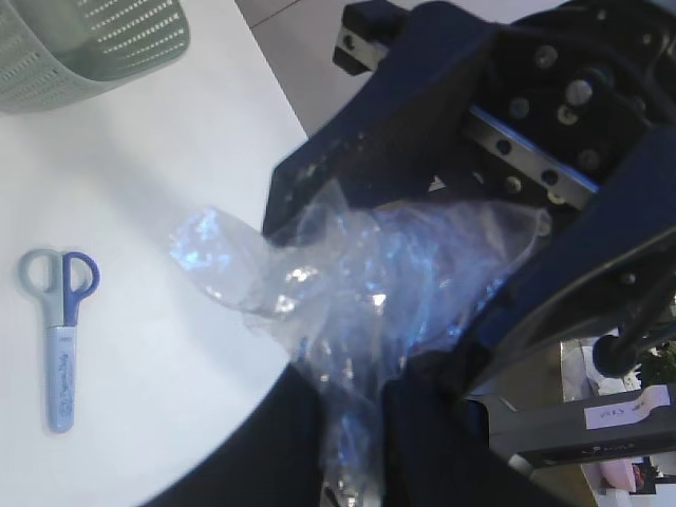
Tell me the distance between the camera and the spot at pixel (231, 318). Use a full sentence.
Measured from the camera, the spot at pixel (231, 318) is 51 cm away.
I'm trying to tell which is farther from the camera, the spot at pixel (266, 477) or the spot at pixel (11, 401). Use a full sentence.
Measured from the camera, the farther of the spot at pixel (266, 477) and the spot at pixel (11, 401) is the spot at pixel (11, 401).
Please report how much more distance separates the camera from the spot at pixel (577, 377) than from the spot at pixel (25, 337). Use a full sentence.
Relative to the spot at pixel (25, 337), the spot at pixel (577, 377) is further back by 132 cm.
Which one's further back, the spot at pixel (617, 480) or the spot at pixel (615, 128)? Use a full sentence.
As for the spot at pixel (617, 480) and the spot at pixel (615, 128), the farther away is the spot at pixel (617, 480).
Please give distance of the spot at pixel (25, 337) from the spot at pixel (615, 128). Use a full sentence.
The spot at pixel (25, 337) and the spot at pixel (615, 128) sit about 35 cm from each other.
